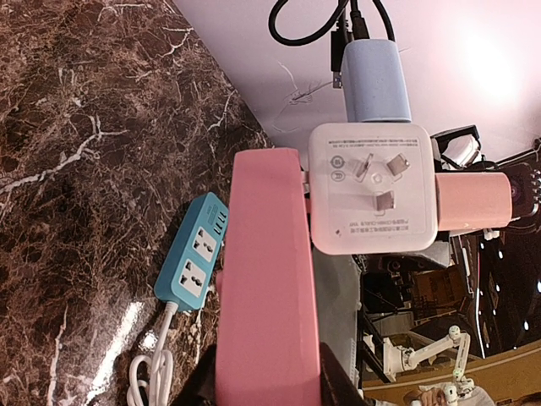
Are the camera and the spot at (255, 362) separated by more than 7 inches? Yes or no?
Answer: no
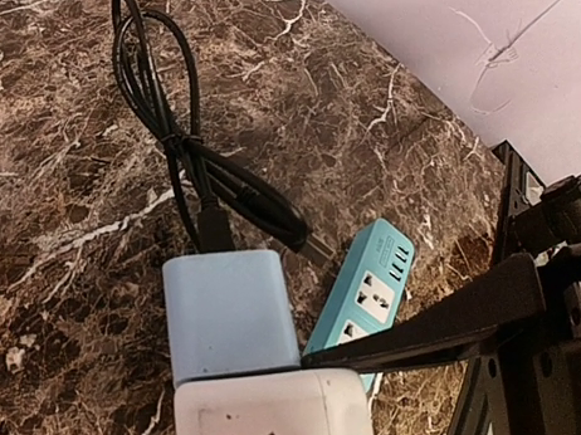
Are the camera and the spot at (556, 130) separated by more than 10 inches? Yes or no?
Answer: yes
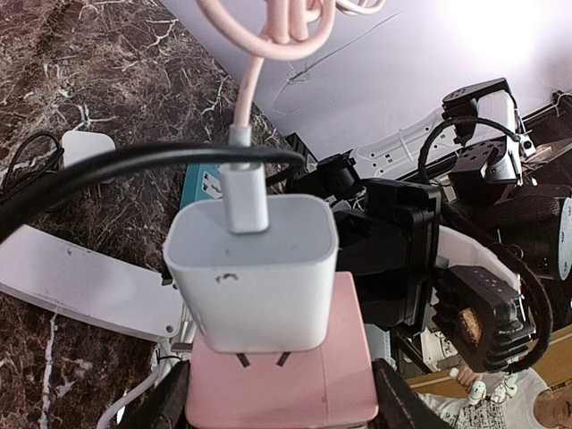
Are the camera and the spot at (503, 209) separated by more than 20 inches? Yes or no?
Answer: no
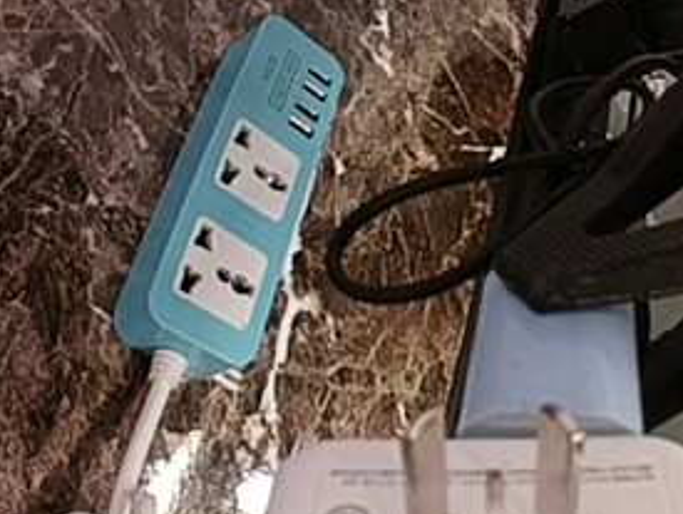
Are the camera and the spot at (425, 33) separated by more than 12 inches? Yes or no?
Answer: yes
